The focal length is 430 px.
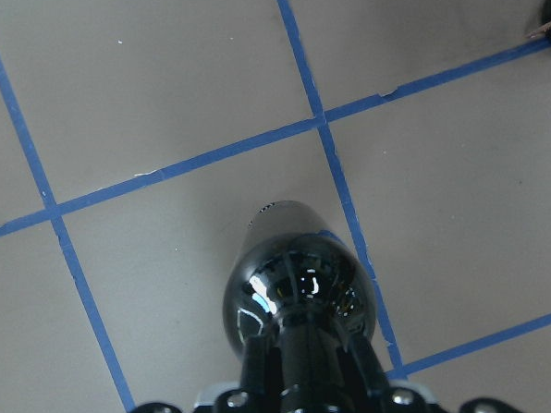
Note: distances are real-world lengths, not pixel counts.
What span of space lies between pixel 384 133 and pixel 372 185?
1.80 inches

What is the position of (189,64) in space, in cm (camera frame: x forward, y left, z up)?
(35.8, 7.2, 11.9)

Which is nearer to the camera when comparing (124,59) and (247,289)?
(247,289)

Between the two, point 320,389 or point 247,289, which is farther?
point 247,289

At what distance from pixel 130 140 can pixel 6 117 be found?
0.104 metres

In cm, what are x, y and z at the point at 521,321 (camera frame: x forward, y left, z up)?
(39.1, -22.6, -10.5)

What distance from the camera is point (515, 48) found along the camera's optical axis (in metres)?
0.367

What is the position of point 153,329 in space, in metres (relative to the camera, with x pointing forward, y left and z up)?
(0.378, 0.108, -0.109)

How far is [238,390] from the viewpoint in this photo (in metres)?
0.117

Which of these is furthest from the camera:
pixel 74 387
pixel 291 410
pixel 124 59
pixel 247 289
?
pixel 74 387

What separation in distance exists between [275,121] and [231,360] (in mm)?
216

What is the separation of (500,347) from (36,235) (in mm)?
426

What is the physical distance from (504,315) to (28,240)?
0.428 meters

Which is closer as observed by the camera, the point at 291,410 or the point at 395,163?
the point at 291,410

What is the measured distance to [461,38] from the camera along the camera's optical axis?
1.195 ft

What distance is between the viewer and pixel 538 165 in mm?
377

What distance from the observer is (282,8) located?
0.356m

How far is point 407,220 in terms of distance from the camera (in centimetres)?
37.8

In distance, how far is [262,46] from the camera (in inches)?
14.12

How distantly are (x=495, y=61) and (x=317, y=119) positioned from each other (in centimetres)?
16.1

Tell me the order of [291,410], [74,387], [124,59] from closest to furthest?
1. [291,410]
2. [124,59]
3. [74,387]

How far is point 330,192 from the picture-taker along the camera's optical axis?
372mm

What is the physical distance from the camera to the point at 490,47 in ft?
1.200
